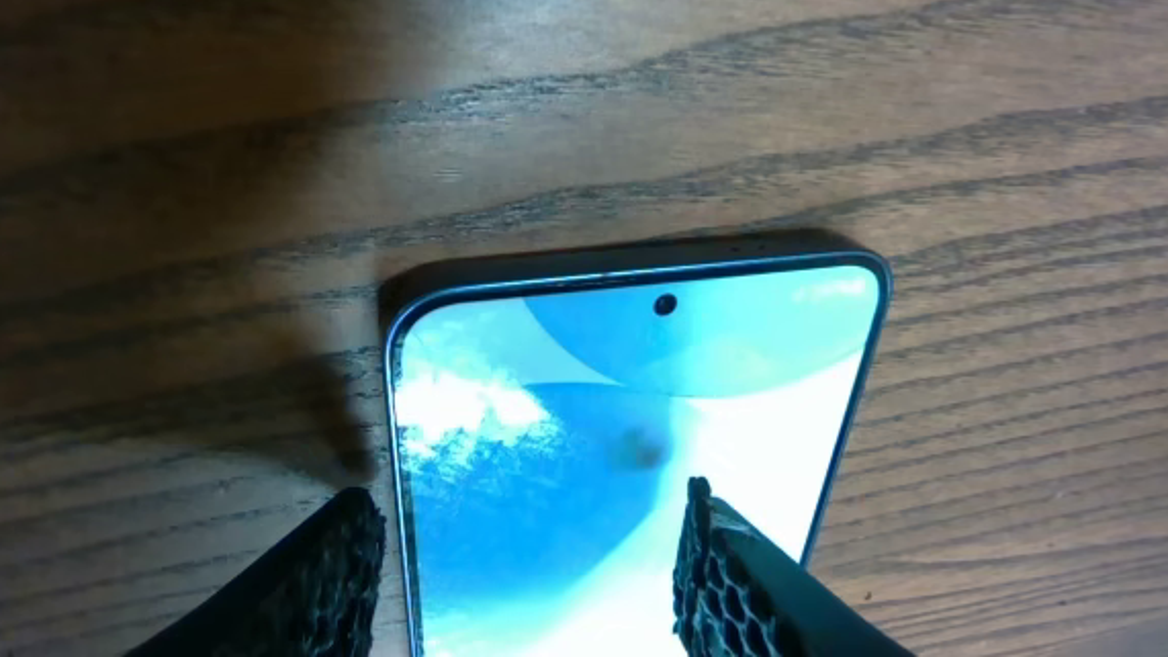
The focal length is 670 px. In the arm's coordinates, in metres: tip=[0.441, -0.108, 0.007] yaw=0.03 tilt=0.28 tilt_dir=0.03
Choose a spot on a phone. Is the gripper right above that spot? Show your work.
Phone: pixel (608, 371)
Spot straight below the gripper: (519, 488)
Offset right in the picture ≈ 0.013 m
Offset up in the picture ≈ 0.019 m
Picture right, in the arm's axes = (cos(yaw), sin(yaw)) = (cos(0.03), sin(0.03)) = (1.000, 0.030)
Picture up, in the arm's axes = (-sin(yaw), cos(yaw)) = (-0.030, 1.000)
Move = offset right × picture right + offset up × picture up = 0.013 × (1.000, 0.030) + 0.019 × (-0.030, 1.000) = (0.012, 0.019) m
New position = tip + move = (0.441, -0.108) + (0.012, 0.019) = (0.453, -0.089) m
Distance to move = √(0.012² + 0.019²) = 0.022 m
Lined up (within 0.02 m)? 0.022 ≥ 0.02, so no
